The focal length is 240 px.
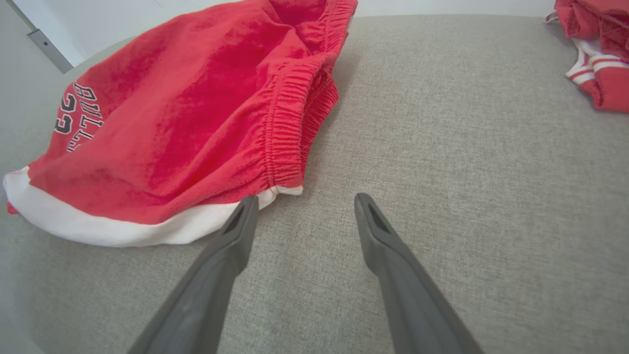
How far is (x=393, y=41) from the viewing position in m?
0.252

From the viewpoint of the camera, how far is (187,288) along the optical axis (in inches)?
2.62

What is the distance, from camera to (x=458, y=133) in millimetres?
159

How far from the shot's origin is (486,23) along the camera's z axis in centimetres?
25.6

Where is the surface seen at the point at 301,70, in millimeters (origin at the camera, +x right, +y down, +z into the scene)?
(-6, -73, 137)

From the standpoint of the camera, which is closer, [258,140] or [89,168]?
[258,140]

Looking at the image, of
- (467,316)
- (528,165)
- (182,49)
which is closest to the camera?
(467,316)

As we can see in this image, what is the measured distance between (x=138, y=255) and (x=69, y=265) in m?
0.062

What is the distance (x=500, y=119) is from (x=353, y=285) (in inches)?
5.93

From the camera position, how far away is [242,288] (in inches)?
5.31

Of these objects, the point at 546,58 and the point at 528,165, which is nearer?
the point at 528,165

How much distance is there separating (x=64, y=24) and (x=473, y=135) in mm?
1315

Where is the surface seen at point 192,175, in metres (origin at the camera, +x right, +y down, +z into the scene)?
(-0.070, -0.012, 0.141)

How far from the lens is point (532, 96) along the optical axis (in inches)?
6.60

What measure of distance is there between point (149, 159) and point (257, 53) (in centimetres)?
10.2

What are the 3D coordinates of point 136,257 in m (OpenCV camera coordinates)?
(-0.119, 0.041, 0.160)

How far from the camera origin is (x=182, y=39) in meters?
0.174

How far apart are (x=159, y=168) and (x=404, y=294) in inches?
5.95

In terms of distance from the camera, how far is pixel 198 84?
15.3cm

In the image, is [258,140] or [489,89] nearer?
[258,140]

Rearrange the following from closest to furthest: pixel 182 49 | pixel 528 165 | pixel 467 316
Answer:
1. pixel 467 316
2. pixel 528 165
3. pixel 182 49

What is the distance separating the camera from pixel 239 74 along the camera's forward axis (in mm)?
165

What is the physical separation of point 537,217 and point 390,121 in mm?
105
